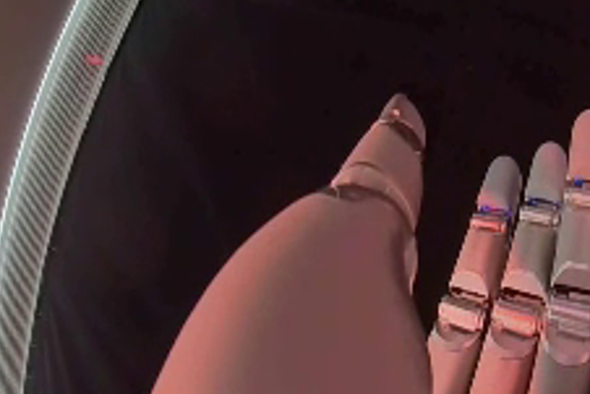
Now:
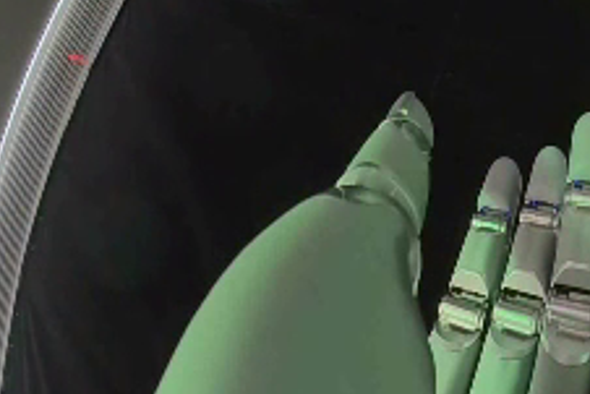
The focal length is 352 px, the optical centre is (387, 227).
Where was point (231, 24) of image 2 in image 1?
[246, 22]
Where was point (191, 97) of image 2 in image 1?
[208, 95]
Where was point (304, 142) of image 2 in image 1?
[323, 138]
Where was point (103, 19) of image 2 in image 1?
[116, 20]
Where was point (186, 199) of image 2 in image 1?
[205, 197]
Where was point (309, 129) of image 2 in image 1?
[328, 125]
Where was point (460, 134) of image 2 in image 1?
[481, 128]
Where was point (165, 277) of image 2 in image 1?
[186, 275]
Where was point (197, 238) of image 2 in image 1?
[217, 236]
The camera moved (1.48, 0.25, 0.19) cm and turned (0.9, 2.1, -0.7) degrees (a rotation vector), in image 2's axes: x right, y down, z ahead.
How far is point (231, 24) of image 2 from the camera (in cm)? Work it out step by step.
In image 1: (246, 22)
Lens distortion: too large to triangulate
Estimated depth ≈ 74.5 cm
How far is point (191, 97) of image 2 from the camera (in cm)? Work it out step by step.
In image 1: (208, 95)
Lens distortion: too large to triangulate
Estimated depth ≈ 71.9 cm
